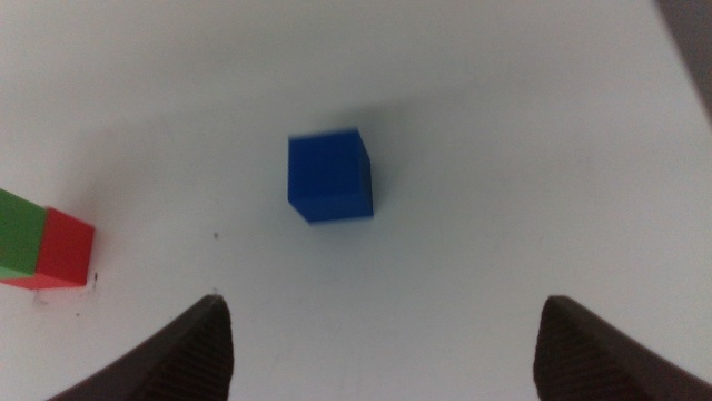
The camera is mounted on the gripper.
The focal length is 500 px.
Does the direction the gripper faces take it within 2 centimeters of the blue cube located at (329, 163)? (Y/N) N
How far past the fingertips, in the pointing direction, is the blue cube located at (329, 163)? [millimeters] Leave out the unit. 226
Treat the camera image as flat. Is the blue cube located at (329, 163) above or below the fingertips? above
